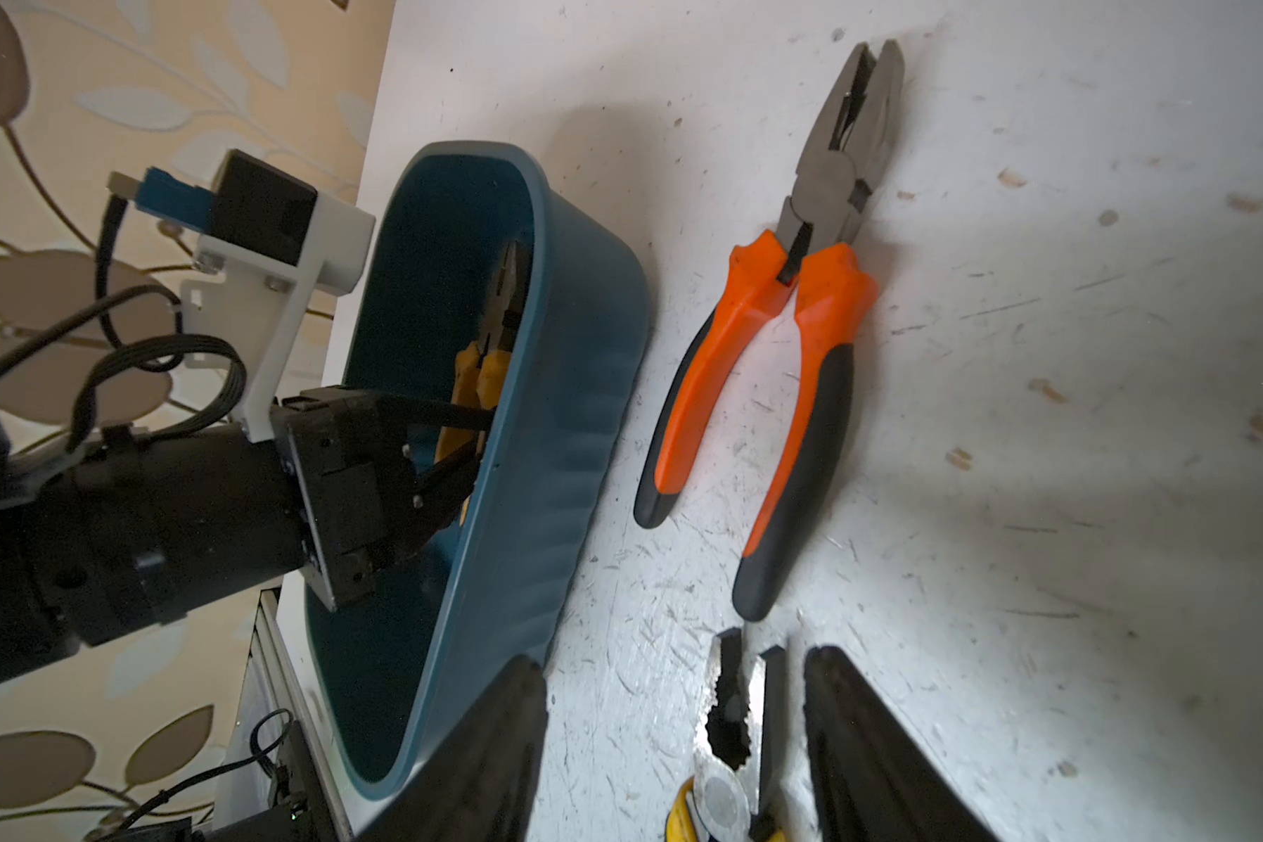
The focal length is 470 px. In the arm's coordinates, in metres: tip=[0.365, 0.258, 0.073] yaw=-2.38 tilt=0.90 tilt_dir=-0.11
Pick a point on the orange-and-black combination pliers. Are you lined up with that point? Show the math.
Orange-and-black combination pliers: pixel (826, 307)
Spot straight below the gripper: (803, 623)
Error right in the image ≈ 0.021 m
Error up in the image ≈ 0.084 m
Image right, in the arm's axes = (cos(yaw), sin(yaw)) = (cos(-2.38), sin(-2.38)) = (-0.724, -0.690)
Image up, in the arm's axes = (-sin(yaw), cos(yaw)) = (0.690, -0.724)
Move = error right × image right + error up × image up = 0.021 × (-0.724, -0.690) + 0.084 × (0.690, -0.724) = (0.043, -0.075) m
New position = tip + move = (0.365, 0.258) + (0.043, -0.075) = (0.408, 0.183) m
Length of the move = √(0.043² + (-0.075)²) = 0.086 m
Lined up (within 0.02 m)? 0.086 ≥ 0.02, so no
